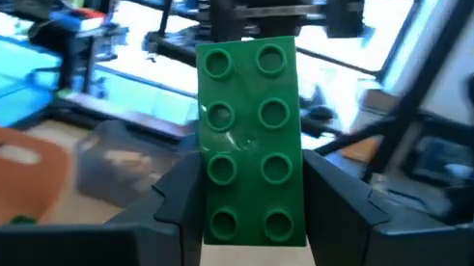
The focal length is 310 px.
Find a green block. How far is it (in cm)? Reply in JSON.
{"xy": [249, 129], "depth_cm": 9.6}
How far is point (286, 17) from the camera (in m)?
0.346
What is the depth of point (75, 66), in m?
2.297
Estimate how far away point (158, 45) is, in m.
1.186
